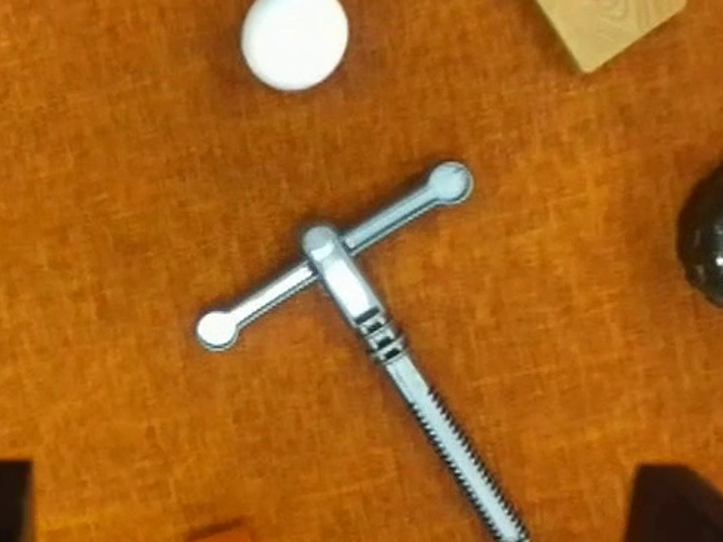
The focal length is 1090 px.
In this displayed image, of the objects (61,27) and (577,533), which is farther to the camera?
(577,533)

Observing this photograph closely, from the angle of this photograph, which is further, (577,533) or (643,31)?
(577,533)

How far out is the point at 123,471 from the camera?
16.08 inches

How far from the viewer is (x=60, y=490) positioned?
0.406 metres

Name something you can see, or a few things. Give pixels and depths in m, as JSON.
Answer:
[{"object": "white ball", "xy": [295, 36], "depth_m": 0.367}]

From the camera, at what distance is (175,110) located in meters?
0.394

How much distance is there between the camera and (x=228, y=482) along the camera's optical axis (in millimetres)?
414

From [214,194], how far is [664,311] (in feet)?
0.546

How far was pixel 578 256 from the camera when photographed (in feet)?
1.360

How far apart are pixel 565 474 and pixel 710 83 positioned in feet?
0.477

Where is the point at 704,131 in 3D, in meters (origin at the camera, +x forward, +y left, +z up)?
(0.410, -0.113, 0.046)

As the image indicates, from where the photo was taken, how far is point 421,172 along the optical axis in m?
0.405

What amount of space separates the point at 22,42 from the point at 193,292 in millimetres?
110

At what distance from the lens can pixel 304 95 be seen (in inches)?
15.67

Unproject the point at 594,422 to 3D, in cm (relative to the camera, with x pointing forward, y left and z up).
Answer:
(42.5, -8.4, -5.7)

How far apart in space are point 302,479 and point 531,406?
88mm

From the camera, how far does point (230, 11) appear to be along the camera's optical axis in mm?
390
